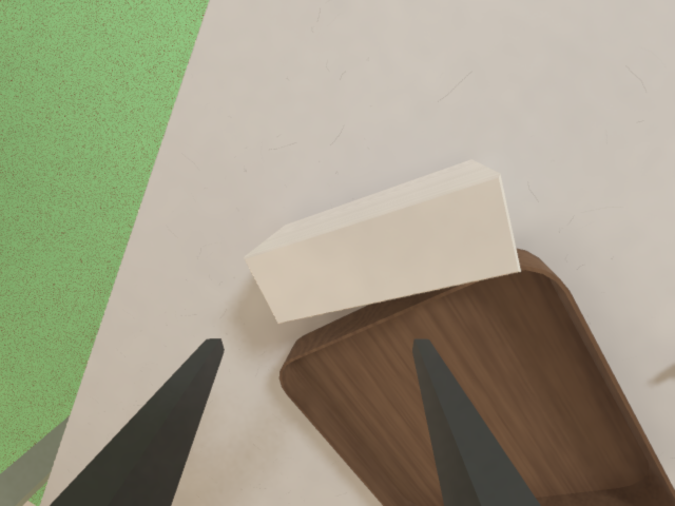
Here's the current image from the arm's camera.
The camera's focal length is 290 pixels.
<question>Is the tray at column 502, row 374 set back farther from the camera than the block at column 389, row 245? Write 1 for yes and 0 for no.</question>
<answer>1</answer>
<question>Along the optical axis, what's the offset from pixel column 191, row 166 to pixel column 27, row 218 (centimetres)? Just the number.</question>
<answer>107.5</answer>
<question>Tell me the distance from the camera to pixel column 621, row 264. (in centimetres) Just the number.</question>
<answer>17.2</answer>
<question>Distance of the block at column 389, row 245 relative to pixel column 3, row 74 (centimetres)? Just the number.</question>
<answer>163.7</answer>
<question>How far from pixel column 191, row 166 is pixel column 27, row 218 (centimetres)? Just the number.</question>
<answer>167.1</answer>
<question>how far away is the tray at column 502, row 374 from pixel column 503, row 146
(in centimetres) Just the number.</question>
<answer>16.5</answer>
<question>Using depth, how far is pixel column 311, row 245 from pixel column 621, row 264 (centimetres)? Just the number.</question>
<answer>18.6</answer>
